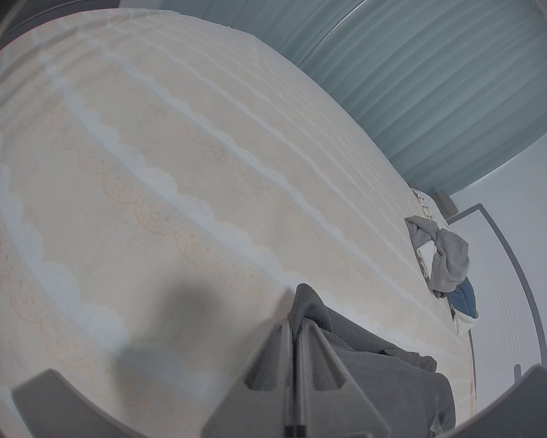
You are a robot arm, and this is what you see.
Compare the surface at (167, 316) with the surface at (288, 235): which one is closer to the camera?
Looks like the surface at (167, 316).
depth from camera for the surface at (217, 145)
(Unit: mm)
I'd estimate 139 mm.
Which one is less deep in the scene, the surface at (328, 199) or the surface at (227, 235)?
The surface at (227, 235) is closer to the camera.
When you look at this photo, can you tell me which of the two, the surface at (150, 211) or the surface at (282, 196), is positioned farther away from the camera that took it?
The surface at (282, 196) is more distant.
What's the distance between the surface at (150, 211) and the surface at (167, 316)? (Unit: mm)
They're about 55 mm apart.
